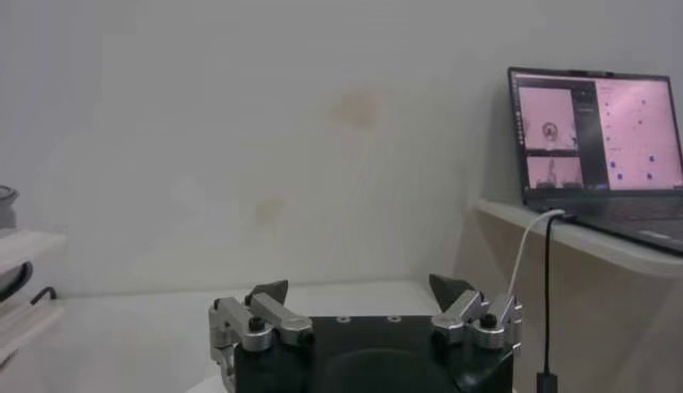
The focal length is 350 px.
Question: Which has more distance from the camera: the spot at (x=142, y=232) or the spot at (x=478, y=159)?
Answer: The spot at (x=478, y=159)

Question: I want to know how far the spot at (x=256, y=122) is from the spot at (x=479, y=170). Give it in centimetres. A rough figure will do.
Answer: 43 cm

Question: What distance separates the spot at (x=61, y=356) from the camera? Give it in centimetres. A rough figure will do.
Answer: 44 cm

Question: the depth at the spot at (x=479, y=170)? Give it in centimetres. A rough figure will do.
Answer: 70 cm

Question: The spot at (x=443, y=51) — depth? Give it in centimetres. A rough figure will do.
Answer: 64 cm

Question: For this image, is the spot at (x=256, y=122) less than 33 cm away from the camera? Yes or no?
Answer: No

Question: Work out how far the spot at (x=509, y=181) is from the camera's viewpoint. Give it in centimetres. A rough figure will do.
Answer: 72 cm

